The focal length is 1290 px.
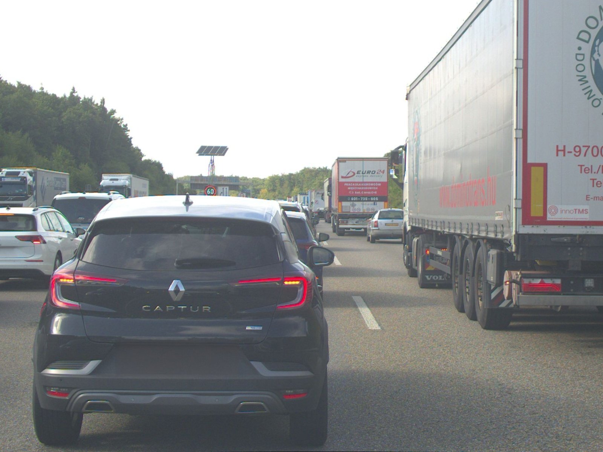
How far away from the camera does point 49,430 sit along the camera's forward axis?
7.54m

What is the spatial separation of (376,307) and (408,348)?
18.7 ft

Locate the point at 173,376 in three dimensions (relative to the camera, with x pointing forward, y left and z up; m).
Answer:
(7.30, 0.72, -0.84)

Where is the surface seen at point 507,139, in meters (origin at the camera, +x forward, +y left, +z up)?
(14.21, -2.27, 0.95)

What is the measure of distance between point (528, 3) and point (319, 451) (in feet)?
21.0

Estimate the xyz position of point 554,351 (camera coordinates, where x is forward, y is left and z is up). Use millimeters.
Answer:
(13096, -2575, -1268)

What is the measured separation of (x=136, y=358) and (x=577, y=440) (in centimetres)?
315

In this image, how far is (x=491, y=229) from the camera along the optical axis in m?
15.1

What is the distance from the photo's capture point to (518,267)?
41.8 ft

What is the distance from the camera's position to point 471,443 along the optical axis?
8212 millimetres

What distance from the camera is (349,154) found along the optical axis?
64.3 meters

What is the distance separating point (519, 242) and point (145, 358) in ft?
22.1

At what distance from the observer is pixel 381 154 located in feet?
211

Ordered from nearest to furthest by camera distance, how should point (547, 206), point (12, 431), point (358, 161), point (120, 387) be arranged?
point (120, 387)
point (12, 431)
point (547, 206)
point (358, 161)

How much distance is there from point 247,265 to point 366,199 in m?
56.9

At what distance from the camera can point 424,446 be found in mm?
8048

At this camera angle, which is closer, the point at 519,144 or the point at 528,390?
the point at 528,390

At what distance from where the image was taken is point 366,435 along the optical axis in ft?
28.1

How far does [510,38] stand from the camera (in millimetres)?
12560

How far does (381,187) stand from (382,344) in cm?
5057

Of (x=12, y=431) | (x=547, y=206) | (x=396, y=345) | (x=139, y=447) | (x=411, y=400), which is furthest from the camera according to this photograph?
(x=396, y=345)

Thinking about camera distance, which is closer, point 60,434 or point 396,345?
point 60,434

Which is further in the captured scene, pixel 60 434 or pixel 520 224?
pixel 520 224
